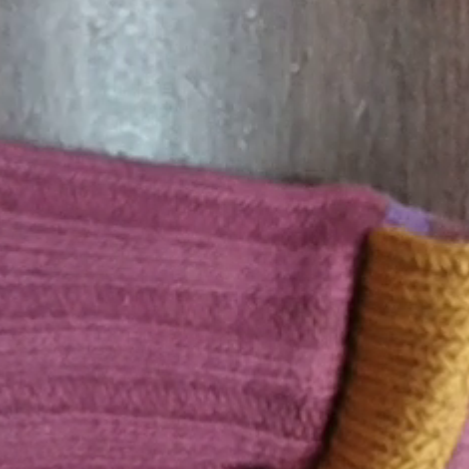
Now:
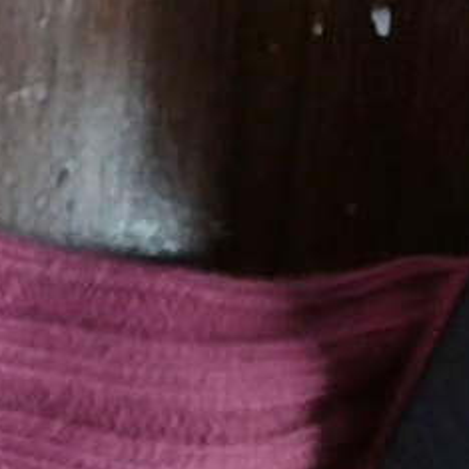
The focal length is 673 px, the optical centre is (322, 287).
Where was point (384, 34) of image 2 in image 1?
out of view
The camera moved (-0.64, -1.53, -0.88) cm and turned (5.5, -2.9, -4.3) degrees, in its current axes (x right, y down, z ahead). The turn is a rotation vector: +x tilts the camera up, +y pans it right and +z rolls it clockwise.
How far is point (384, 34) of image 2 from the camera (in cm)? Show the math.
Match in image 1: out of view, so can't triangulate
Depth ≈ 8.7 cm
